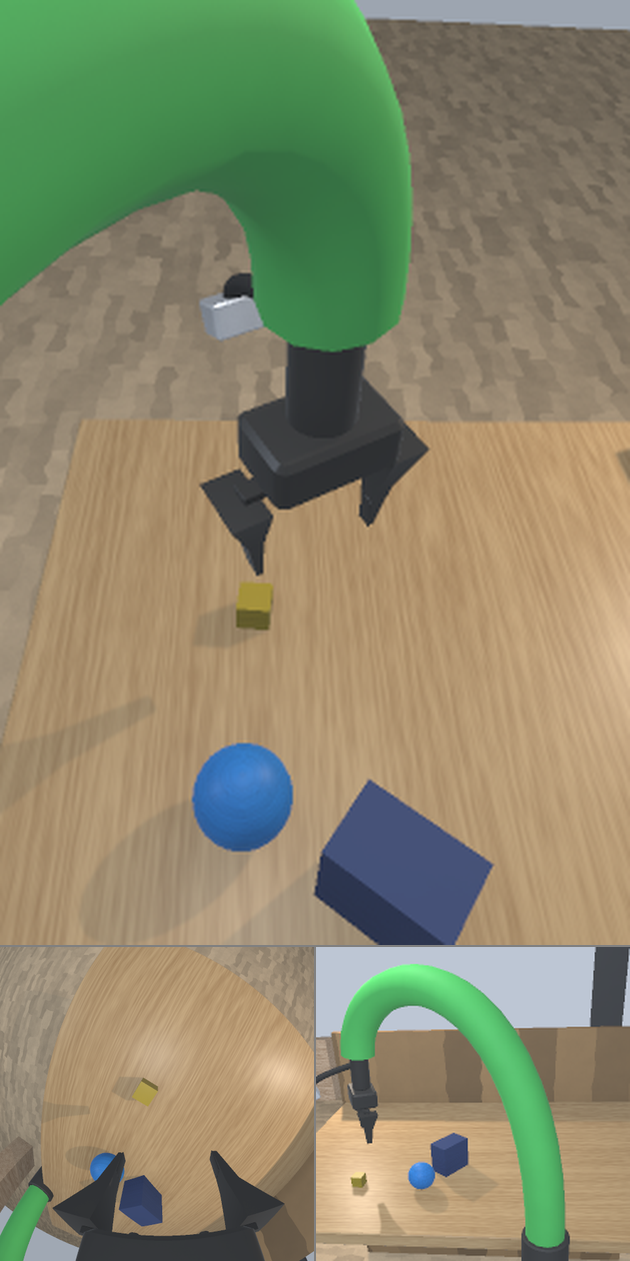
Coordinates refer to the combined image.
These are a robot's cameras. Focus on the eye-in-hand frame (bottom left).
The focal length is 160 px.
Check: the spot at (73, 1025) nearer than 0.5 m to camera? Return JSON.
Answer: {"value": true}
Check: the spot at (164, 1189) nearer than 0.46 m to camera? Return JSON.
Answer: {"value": true}
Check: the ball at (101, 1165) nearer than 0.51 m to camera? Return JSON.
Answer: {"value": true}
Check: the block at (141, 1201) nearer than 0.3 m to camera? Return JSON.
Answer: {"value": true}
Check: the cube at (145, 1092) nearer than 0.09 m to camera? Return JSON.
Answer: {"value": false}
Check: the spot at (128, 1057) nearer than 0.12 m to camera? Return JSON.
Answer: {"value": false}
